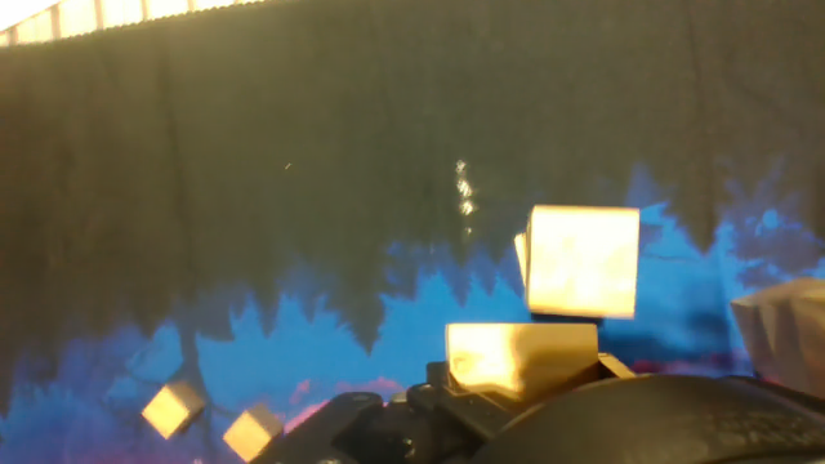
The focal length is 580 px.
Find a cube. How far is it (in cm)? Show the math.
Location: (175, 405)
Edge pixels: (158, 393), (188, 423)
Apparent size = √((188 − 158)² + (423 − 393)²) = 42 px
Real size ≈ 3.5 cm
Distance from the camera = focal length × real size ÷ apparent size = 580 × 3.5 ÷ 42 = 48.3 cm
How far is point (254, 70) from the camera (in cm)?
51.5
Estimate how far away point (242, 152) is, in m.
0.514
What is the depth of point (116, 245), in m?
0.525
